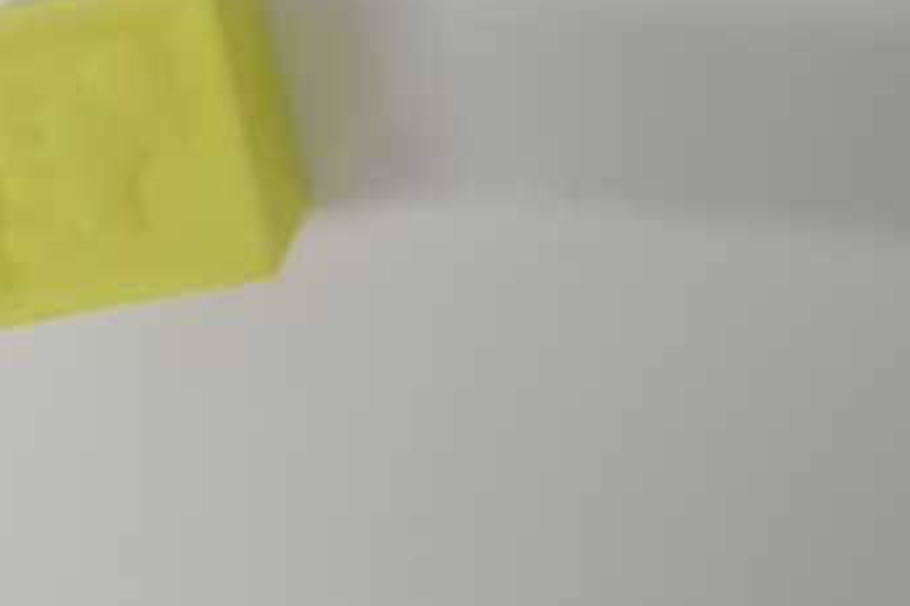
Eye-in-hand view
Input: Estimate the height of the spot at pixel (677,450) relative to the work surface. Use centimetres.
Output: It's 0.0 centimetres up.
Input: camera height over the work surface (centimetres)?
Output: The camera is at 27.9 centimetres.
